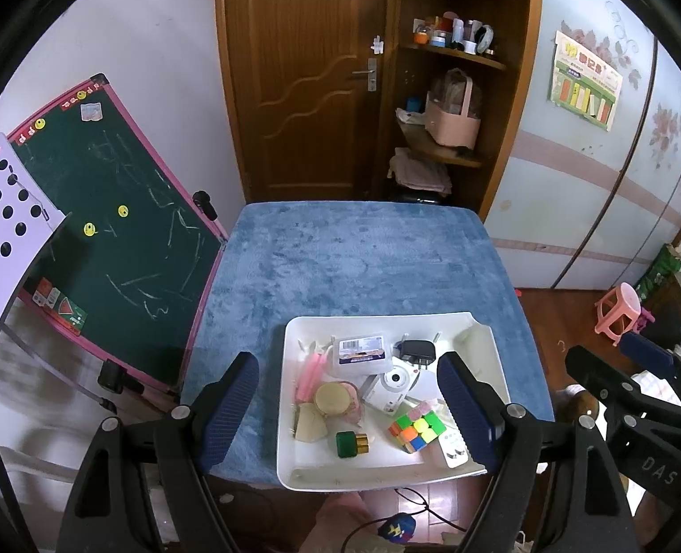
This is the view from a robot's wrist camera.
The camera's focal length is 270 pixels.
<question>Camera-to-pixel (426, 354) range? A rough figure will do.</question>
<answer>41 centimeters.</answer>
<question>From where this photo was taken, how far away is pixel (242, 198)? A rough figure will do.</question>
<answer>163 centimeters.</answer>
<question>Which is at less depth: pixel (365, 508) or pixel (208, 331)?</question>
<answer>Pixel (208, 331).</answer>
